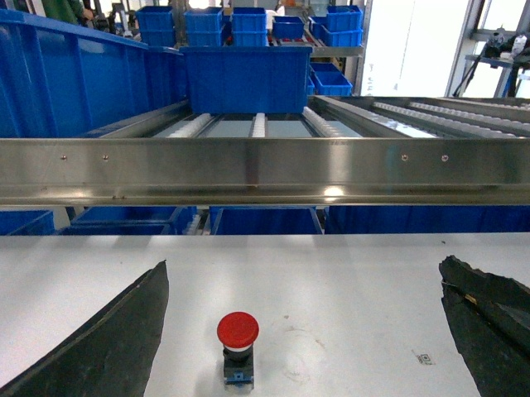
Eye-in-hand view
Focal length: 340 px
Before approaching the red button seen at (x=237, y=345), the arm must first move 0.039 m left and 0.182 m down.
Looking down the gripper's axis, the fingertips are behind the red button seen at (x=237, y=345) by 0.115 m.
